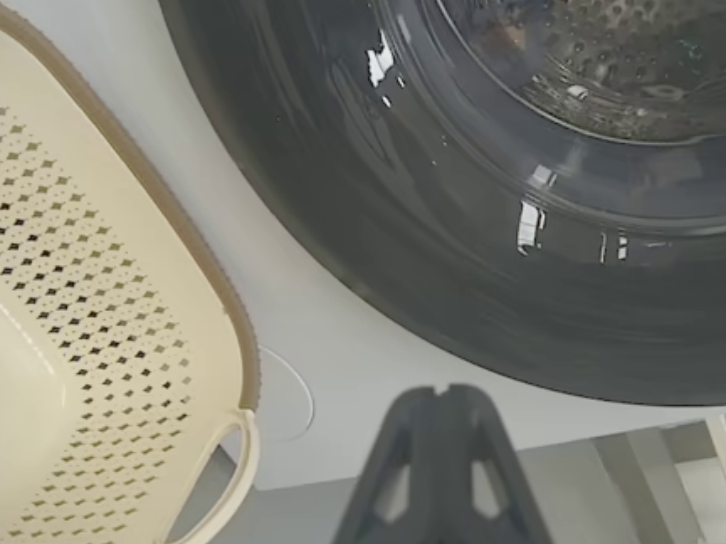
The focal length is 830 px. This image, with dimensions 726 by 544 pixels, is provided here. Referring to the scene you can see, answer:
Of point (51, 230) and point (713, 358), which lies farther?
point (51, 230)

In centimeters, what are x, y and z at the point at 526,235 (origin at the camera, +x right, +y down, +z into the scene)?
(8.7, -1.8, 42.8)

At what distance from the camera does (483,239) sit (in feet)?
1.403

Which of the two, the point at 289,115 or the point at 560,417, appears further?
the point at 560,417

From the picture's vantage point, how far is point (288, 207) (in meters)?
0.436

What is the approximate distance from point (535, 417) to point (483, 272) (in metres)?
0.149

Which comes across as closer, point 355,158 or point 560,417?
point 355,158

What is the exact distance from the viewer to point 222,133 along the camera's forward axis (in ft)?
1.404

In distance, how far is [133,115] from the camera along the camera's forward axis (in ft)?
1.583

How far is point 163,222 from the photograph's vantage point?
1.667ft

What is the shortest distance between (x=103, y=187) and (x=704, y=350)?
0.351 meters

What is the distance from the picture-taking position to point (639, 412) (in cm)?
49.9

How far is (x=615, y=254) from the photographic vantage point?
0.418 metres

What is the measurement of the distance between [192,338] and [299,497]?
0.873 feet

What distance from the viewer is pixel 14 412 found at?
0.539 meters

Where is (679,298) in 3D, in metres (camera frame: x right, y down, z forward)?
(0.163, 0.014, 0.409)

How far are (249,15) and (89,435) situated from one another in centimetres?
30.4

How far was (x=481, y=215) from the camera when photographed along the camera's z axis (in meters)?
0.427

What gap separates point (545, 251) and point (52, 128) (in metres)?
0.281

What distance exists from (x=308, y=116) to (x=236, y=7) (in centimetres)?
6.0

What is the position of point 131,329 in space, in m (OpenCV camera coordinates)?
(-0.147, 0.038, 0.551)
